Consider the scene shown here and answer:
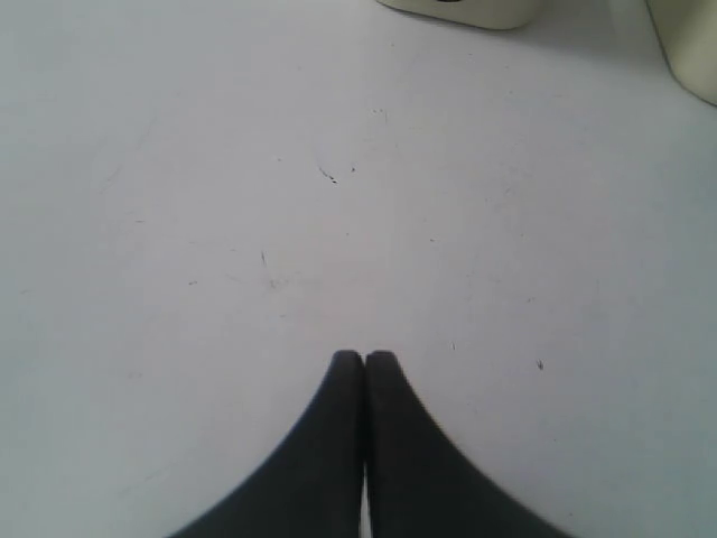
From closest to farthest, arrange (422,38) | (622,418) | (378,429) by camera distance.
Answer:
(378,429) < (622,418) < (422,38)

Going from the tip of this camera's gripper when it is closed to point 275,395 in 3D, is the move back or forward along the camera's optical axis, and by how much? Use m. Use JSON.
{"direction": "forward", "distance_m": 0.105}

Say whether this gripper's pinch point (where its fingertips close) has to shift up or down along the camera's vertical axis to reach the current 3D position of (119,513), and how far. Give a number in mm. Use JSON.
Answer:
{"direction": "down", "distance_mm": 60}

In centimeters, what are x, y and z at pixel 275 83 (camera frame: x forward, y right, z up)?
(36.9, -5.4, 10.7)

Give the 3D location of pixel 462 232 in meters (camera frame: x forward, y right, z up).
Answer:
(0.304, 0.058, 0.006)

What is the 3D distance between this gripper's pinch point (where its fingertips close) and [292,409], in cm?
11.1

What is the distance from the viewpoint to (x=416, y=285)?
274 mm

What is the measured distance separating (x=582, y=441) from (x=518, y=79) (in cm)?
28.2

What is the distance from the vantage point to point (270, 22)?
420mm

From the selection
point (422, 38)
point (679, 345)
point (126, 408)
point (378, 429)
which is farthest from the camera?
point (422, 38)

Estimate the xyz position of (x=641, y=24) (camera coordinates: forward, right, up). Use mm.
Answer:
(523, 267, 207)

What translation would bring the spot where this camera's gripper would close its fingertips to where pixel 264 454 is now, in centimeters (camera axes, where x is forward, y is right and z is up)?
(9.0, -3.6, -4.7)

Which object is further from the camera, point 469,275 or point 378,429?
point 469,275

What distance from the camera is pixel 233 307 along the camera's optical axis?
249 millimetres

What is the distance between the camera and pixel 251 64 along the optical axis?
0.380 m

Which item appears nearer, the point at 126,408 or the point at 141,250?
the point at 126,408

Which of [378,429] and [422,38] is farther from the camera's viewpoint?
[422,38]

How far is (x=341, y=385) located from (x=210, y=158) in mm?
240

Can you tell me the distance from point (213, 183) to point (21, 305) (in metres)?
0.108

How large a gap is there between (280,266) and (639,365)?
0.582 ft

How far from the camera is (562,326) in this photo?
0.272 meters

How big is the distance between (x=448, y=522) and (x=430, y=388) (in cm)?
18.1

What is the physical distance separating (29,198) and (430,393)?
213 millimetres

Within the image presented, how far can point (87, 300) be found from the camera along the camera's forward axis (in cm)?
24.0

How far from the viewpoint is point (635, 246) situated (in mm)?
318

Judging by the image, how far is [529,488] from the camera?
0.709ft

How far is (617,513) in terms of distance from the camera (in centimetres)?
21.5
